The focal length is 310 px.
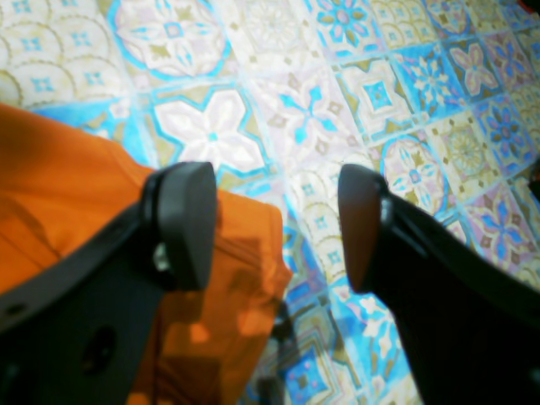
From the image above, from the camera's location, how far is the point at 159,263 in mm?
87

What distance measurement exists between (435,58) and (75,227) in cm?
40.8

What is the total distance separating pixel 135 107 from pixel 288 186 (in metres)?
0.123

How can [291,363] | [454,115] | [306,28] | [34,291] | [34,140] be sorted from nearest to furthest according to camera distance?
[34,291] < [34,140] < [291,363] < [306,28] < [454,115]

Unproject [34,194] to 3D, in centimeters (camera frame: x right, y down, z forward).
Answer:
(-13.2, -0.5, 17.3)

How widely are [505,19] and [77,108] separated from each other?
60.5cm

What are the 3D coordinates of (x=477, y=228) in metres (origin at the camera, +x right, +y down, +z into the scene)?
(0.216, 0.027, 0.318)

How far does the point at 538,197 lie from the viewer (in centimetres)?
37.6

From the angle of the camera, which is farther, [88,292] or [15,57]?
[15,57]

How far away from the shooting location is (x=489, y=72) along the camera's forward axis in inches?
16.19

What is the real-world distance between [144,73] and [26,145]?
89mm

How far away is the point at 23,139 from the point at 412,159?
31.0cm

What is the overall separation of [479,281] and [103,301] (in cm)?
7.9

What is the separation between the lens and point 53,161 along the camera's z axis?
0.176m

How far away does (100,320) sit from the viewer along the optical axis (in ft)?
0.221

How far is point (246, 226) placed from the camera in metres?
0.210

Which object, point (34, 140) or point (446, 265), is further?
point (34, 140)

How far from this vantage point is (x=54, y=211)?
0.174 metres

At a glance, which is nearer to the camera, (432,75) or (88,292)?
(88,292)

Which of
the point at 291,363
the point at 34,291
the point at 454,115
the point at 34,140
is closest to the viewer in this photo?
the point at 34,291

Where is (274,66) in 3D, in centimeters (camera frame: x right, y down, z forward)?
(0.4, -11.7, 26.6)

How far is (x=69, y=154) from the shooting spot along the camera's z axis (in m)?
0.179

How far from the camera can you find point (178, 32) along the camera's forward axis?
23.7cm
